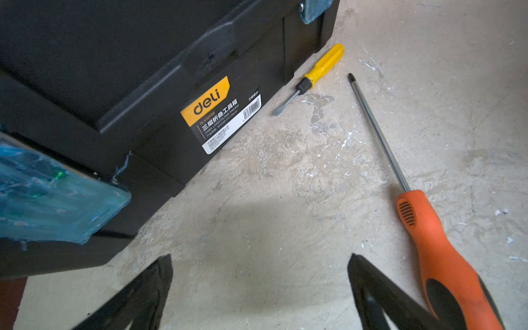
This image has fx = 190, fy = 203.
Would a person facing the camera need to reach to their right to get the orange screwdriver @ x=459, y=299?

no

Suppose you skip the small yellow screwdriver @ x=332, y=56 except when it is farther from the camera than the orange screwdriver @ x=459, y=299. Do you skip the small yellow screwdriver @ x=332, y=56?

no

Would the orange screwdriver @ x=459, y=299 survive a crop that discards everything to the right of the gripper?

no

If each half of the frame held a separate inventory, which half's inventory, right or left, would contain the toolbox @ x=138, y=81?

left

